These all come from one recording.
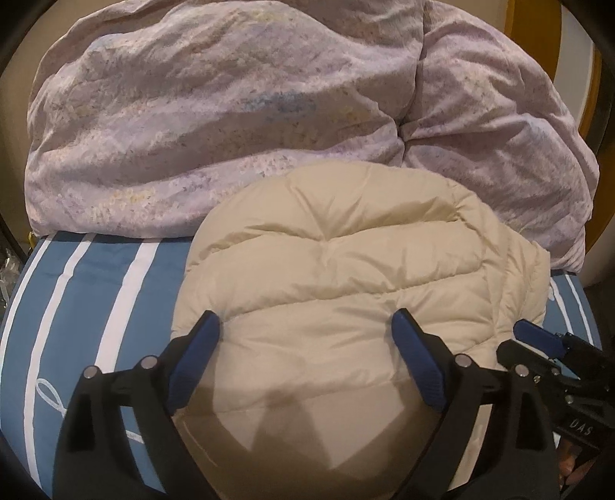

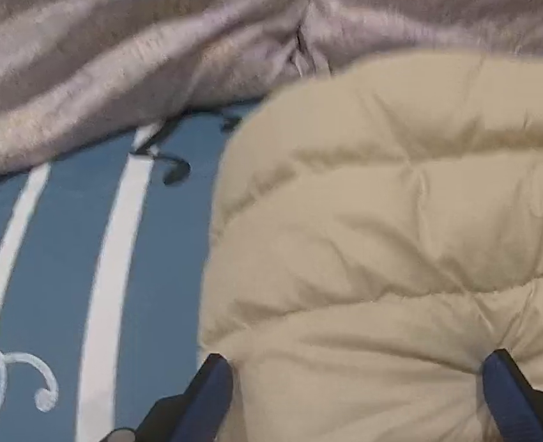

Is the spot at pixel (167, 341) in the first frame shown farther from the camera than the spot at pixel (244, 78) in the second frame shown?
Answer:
No.
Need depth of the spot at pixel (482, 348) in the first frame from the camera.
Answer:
96 mm.
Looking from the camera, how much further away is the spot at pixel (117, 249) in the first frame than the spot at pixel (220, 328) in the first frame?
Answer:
120 mm.
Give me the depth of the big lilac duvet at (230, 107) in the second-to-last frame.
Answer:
177 mm.
